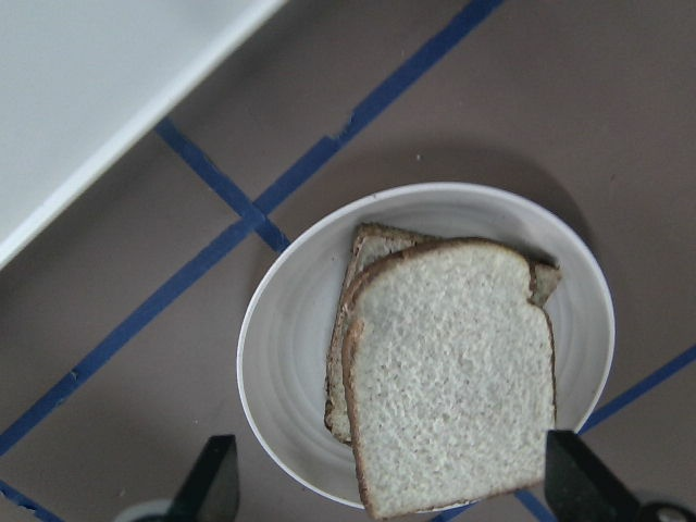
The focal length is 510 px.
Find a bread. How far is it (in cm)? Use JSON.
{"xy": [448, 345], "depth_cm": 24.1}
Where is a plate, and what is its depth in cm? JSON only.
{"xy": [288, 320], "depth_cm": 26.4}
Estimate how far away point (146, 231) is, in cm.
25.2
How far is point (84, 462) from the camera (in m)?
0.304
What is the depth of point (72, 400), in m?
0.287
